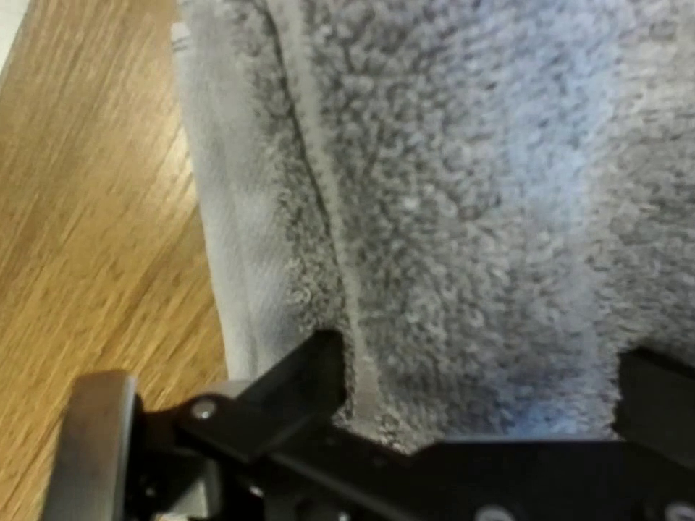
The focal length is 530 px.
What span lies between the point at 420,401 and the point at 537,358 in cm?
3.2

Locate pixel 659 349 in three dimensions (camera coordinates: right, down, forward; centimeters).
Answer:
(7.5, 2.1, 12.3)

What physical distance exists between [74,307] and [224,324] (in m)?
0.05

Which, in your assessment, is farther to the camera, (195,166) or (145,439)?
(195,166)

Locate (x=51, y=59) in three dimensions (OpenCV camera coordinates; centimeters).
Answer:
(-7.8, -5.3, 14.5)

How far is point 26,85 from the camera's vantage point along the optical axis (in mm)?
149

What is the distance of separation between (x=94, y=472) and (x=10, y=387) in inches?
4.84

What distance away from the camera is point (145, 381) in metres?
0.17

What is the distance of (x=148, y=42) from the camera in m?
0.14

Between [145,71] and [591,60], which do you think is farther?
[145,71]

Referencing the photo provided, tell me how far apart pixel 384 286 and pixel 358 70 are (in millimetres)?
50

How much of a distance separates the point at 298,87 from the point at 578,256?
7.4 centimetres

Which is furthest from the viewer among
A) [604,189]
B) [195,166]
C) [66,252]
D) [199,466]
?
[66,252]

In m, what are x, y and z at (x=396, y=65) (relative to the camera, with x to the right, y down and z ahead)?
(0.010, -0.041, 0.111)

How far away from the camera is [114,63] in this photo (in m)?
0.14

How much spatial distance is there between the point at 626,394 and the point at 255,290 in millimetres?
96

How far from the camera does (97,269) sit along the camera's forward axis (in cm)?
16.2

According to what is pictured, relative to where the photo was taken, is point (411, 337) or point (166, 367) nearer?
point (411, 337)

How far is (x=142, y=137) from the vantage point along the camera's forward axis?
0.15m

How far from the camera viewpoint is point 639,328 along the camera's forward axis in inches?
4.85

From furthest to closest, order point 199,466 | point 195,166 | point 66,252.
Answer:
point 66,252
point 195,166
point 199,466

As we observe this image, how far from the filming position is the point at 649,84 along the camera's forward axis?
0.11m

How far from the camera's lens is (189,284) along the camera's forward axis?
0.512ft
